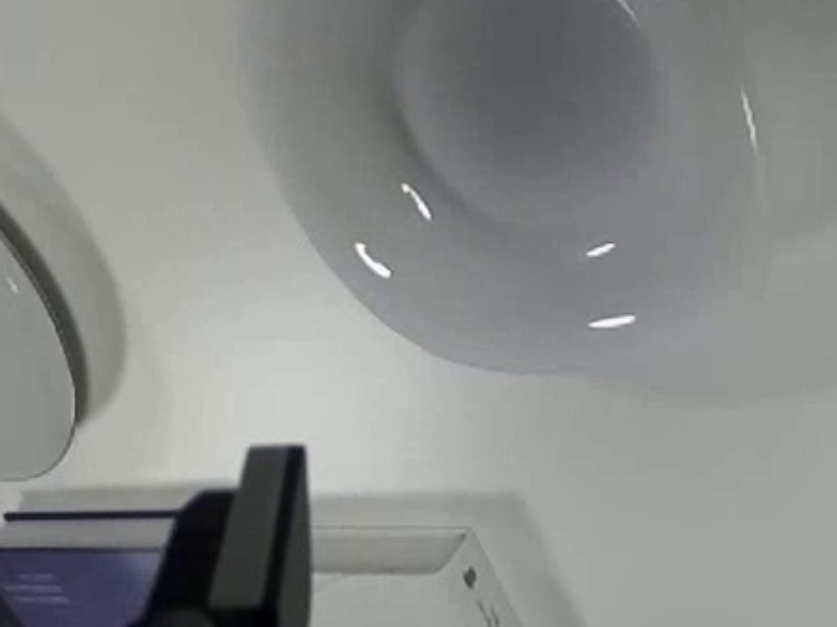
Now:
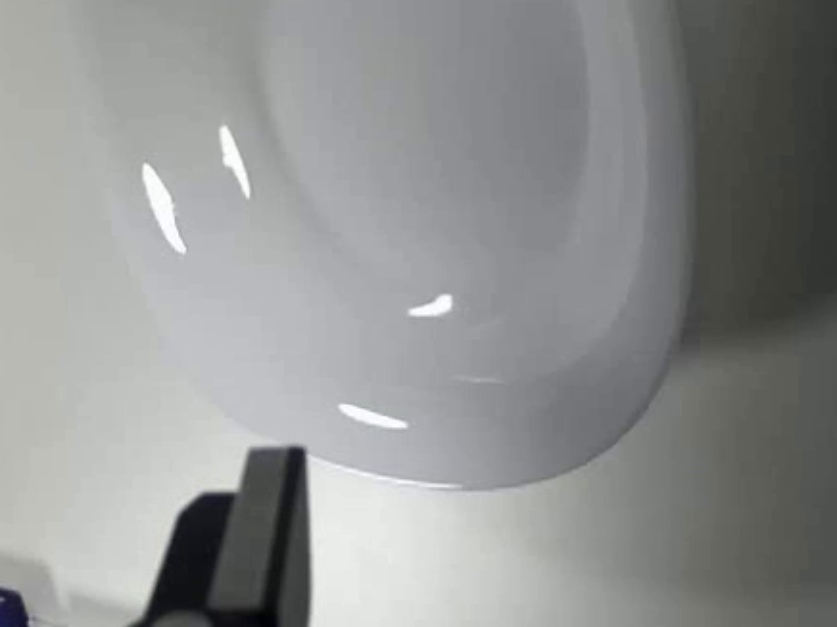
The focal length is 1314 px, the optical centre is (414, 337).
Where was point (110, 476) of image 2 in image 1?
[286, 407]
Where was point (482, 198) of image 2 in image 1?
[587, 172]
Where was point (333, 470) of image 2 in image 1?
[486, 368]
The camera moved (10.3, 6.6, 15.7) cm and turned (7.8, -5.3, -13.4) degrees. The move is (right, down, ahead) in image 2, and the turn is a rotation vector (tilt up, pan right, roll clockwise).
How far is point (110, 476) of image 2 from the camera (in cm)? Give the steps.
Same point in image 1: (286, 407)
Lens distortion: small
Corrected for the turn = (286, 407) rotated by (-7.8, 5.3, 13.4) degrees = (372, 569)
Parallax in x = 372 - 110 = 262 px
Pixels from centre = 372 - 414 = -42 px
Depth = (focal length · move right - pixels from centre · move ahead) / parallax = (1314 · 10.3 - (-42) · 15.7) / 262 = (13534.2 - (-659.4)) / 262 = 14193.6 / 262 = 54.2 cm
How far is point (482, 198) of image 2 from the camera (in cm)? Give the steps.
Same point in image 1: (587, 172)
Lens distortion: small
Corrected for the turn = (587, 172) rotated by (-7.8, 5.3, 13.4) degrees = (724, 408)
Parallax in x = 724 - 482 = 242 px
Pixels from centre = 724 - 414 = 310 px
Depth = (focal length · move right - pixels from centre · move ahead) / parallax = (1314 · 10.3 - 310 · 15.7) / 242 = (13534.2 - 4867) / 242 = 8667.2 / 242 = 35.8 cm
